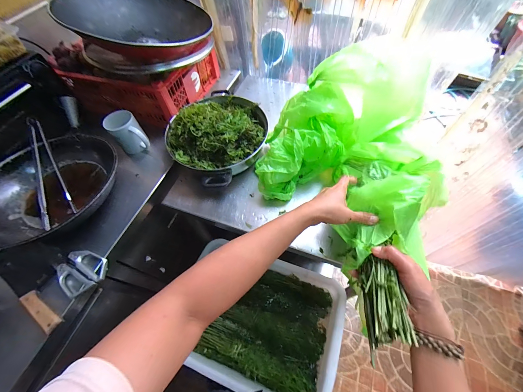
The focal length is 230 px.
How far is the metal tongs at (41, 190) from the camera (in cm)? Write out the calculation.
Endpoints: (29, 118), (48, 230)
Physical size: about 30.2 cm
Apparent size = sqrt((48 - 29)^2 + (230 - 118)^2) = 114 px
Distance = focal length * physical size / apparent size = 230 * 30.2 / 114 = 60.9 cm
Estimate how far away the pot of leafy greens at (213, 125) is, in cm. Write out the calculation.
Endpoints: (186, 168), (256, 103)
Physical size: about 26.4 cm
Apparent size = sqrt((256 - 186)^2 + (168 - 103)^2) = 96 px
Distance = focal length * physical size / apparent size = 230 * 26.4 / 96 = 63.2 cm
